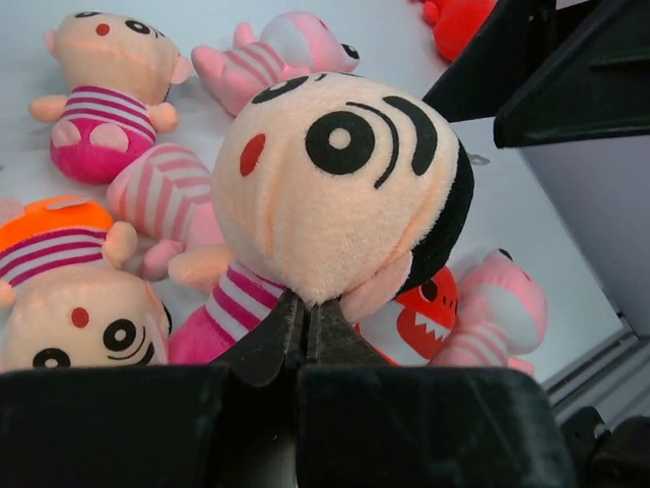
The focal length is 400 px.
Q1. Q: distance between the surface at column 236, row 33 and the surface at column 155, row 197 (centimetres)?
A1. Approximately 26.5 cm

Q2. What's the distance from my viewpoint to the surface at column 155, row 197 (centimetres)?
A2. Approximately 34.2 cm

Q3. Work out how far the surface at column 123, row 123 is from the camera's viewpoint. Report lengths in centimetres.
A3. Approximately 35.7 cm

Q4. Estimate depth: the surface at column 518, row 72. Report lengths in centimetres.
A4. Approximately 21.6 cm

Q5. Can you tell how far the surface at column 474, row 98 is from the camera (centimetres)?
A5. Approximately 21.9 cm

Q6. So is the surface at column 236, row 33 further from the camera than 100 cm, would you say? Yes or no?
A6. No

